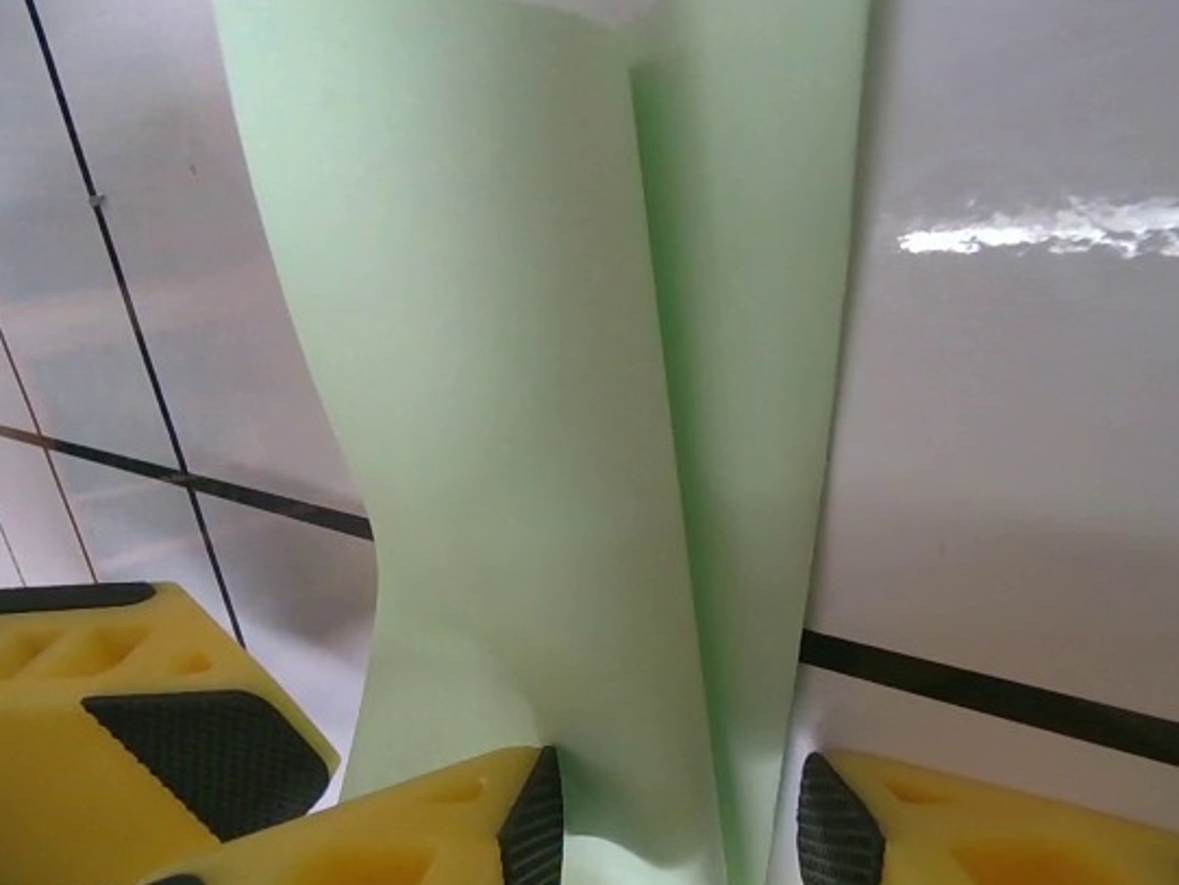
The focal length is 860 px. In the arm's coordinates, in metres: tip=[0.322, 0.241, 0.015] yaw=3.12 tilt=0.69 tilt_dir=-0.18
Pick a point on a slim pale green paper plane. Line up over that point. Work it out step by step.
Slim pale green paper plane: at (440, 140)
Spot straight below the gripper: (732, 752)
Offset right in the image ≈ -0.035 m
Offset up in the image ≈ 0.066 m
Image right, in the arm's axes = (cos(yaw), sin(yaw)) = (cos(3.12), sin(3.12)) = (-1.000, 0.022)
Image up, in the arm's axes = (-sin(yaw), cos(yaw)) = (-0.022, -1.000)
Move = offset right · image right + offset up · image up = -0.035 · (-1.000, 0.022) + 0.066 · (-0.022, -1.000) = (0.034, -0.067) m
Goal = tip + move = (0.322, 0.241) + (0.034, -0.067) = (0.356, 0.174) m
Length of the move = √(0.034² + (-0.067)²) = 0.075 m
Lined up already (within 0.02 m)? 0.075 ≥ 0.02, so no
